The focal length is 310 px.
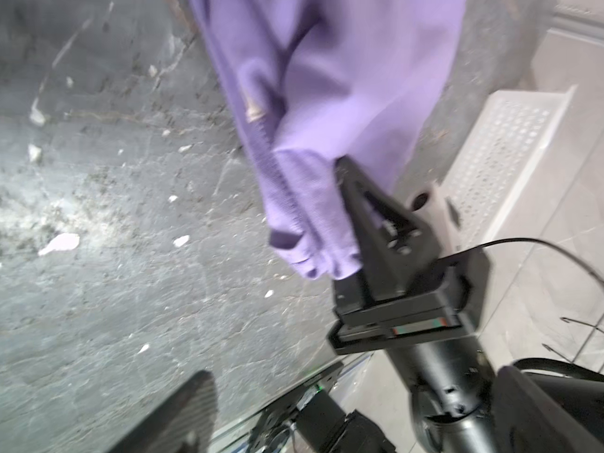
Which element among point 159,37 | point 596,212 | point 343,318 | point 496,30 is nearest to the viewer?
point 159,37

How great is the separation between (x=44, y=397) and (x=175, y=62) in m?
0.167

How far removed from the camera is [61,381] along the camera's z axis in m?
0.187

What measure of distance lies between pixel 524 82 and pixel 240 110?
0.696 metres

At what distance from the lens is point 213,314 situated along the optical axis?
9.66 inches

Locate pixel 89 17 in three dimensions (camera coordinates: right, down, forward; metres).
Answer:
(-0.070, -0.066, 0.116)

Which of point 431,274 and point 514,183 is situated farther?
point 514,183

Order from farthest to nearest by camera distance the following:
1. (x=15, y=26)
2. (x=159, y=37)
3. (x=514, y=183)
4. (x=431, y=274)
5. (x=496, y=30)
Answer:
1. (x=514, y=183)
2. (x=496, y=30)
3. (x=431, y=274)
4. (x=159, y=37)
5. (x=15, y=26)

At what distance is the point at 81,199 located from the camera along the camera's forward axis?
0.146 metres

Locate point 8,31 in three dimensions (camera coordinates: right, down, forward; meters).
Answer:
(-0.085, -0.054, 0.108)

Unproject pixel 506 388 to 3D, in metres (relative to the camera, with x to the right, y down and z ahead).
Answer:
(0.058, 0.043, 0.082)

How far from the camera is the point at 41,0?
0.108 m

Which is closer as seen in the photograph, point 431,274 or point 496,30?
point 431,274

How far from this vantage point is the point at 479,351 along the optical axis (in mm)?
182

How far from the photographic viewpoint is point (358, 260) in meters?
0.167

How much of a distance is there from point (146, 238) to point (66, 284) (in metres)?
0.035

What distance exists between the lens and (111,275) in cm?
17.4

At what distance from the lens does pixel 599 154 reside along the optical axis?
20.31 inches

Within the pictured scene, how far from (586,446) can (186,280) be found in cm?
19.8

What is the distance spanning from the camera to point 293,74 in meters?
0.132

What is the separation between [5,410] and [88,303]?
0.056 meters

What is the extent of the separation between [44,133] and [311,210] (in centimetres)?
10.0

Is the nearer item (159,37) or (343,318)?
(159,37)
